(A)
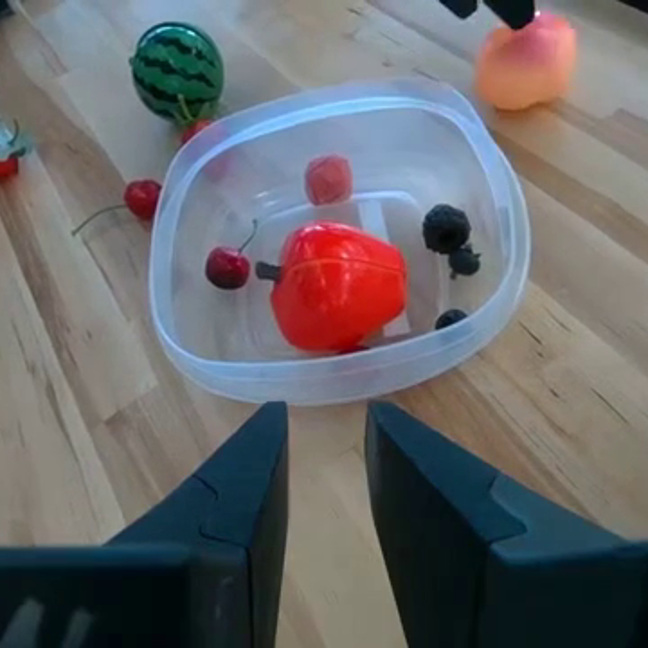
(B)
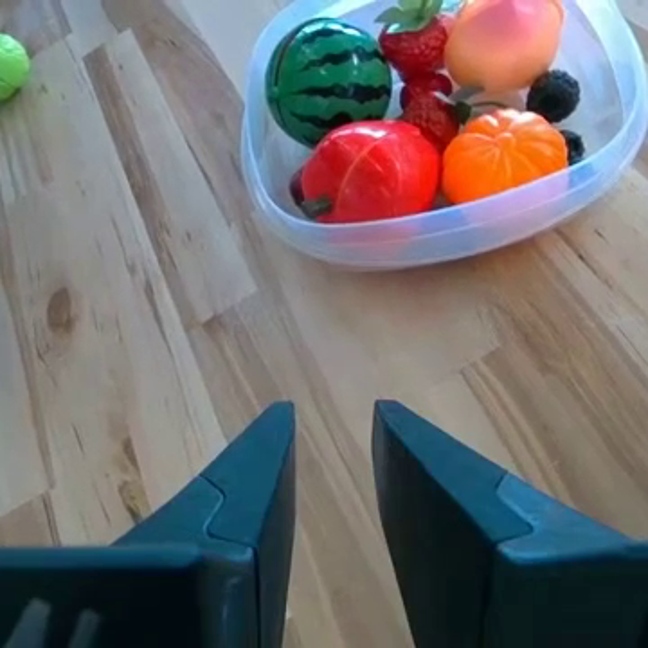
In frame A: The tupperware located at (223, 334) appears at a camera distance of 31.5 cm.
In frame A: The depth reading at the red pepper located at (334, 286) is 26.0 cm.
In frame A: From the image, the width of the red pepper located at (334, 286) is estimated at 6.0 cm.
